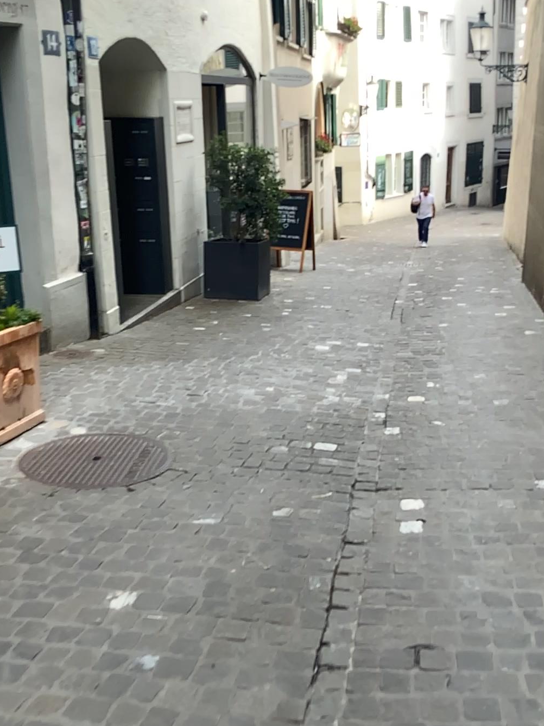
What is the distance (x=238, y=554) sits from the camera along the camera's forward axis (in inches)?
126

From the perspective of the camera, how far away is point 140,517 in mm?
3521

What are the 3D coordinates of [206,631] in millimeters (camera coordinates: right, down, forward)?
(-200, 817, 2700)

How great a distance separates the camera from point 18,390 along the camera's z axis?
4434 millimetres

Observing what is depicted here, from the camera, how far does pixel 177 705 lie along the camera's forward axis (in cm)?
236

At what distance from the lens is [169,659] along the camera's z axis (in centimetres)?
255

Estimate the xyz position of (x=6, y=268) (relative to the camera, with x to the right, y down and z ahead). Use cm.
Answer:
(-128, -46, 421)

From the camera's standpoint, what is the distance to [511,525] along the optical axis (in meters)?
3.35

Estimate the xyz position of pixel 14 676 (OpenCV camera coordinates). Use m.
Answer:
(-0.71, 0.86, 2.48)

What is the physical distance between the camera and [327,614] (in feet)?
9.15

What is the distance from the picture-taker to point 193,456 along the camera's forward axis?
4.21m

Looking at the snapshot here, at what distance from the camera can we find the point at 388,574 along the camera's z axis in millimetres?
3038

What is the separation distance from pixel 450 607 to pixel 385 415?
6.63 ft
